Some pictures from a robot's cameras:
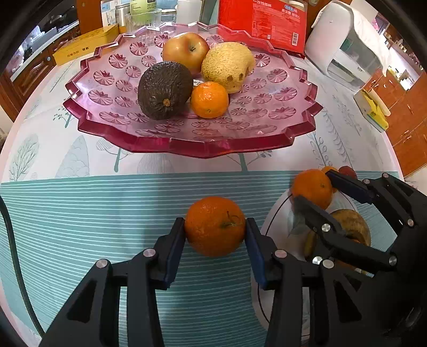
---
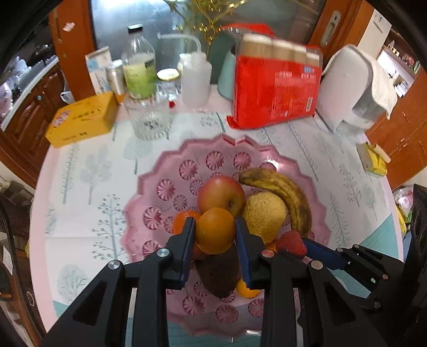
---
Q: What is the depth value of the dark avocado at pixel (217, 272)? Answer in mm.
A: Roughly 165 millimeters from the viewpoint.
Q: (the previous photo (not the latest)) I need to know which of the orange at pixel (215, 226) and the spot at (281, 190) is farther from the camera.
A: The spot at (281, 190), it's more distant.
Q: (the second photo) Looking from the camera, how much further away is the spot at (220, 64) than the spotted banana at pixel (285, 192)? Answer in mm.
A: The spot at (220, 64) is farther by 154 millimeters.
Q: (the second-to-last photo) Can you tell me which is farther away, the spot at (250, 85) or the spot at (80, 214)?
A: The spot at (250, 85) is the more distant one.
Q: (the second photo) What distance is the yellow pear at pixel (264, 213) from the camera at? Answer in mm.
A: 191 millimeters from the camera.
